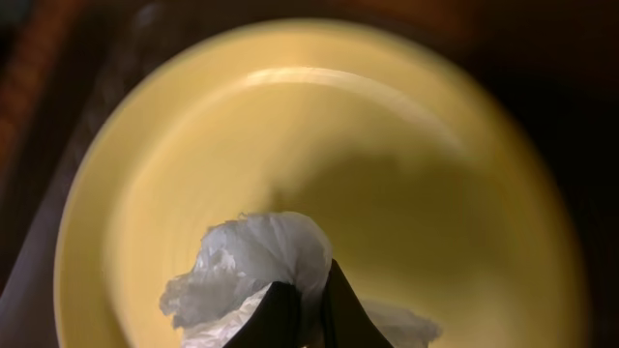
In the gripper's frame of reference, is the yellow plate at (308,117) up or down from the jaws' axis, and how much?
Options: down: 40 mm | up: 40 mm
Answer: up: 40 mm
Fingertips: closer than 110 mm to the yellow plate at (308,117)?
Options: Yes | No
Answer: Yes
